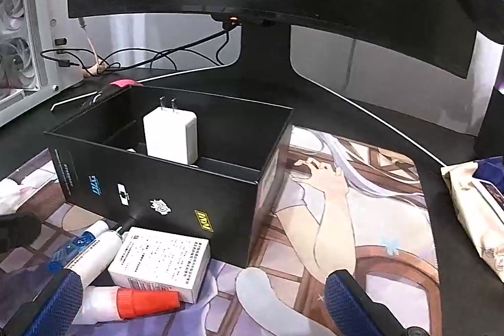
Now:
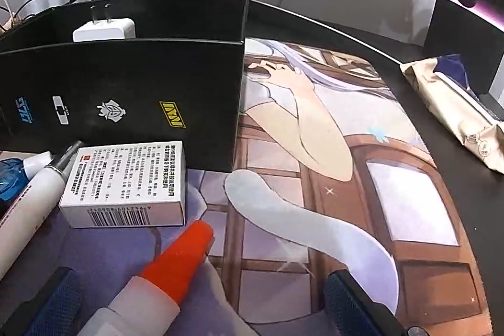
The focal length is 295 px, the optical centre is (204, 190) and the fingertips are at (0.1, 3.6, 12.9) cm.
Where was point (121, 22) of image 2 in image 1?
[185, 116]
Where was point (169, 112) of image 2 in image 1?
[201, 219]
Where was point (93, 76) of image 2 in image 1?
[148, 178]
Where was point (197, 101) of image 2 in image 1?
[223, 216]
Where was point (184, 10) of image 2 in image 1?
[238, 113]
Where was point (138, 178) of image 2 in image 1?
[167, 264]
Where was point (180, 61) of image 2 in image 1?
[213, 187]
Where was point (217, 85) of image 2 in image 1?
[239, 208]
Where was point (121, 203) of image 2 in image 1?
[151, 280]
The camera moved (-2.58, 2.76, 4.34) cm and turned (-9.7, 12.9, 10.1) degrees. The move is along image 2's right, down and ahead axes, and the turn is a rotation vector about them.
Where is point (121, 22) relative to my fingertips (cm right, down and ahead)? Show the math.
Match in image 1: (185, 116)
Lens distortion: too large to triangulate
Depth: about 19.1 cm
Right of the camera: about -6.2 cm
Down from the camera: about -12.7 cm
Offset = (right, down, depth) - fingertips = (-6.2, -12.7, 19.1) - (0.1, 3.6, 12.9) = (-6.3, -16.3, 6.2) cm
Between the fingers? no
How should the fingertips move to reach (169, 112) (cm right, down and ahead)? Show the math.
Match in image 1: (201, 219)
Lens distortion: small
With the camera's turn undone = (201, 219) rotated by (9.7, -12.9, -10.1) degrees = (134, 175)
Parallax in y = 175 - 112 = 63 px
Pixels from centre = 175 - 190 = -15 px
Depth = (focal length * move down - pixels from centre * move ahead) / parallax = (295 * 2.76 - (-15) * 4.34) / 63 = (814.2 - (-65.1)) / 63 = 879.3 / 63 = 14.0 cm
Right of the camera = (x - centre x) * depth / focal length = (169 - 204) * 14.0 / 295 = -1.7 cm
Down from the camera = (y - centre y) * depth / focal length = (112 - 190) * 14.0 / 295 = -3.7 cm
Offset = (right, down, depth) - fingertips = (-1.7, -3.7, 14.0) - (0.1, 3.6, 12.9) = (-1.8, -7.3, 1.1) cm
Between the fingers? no
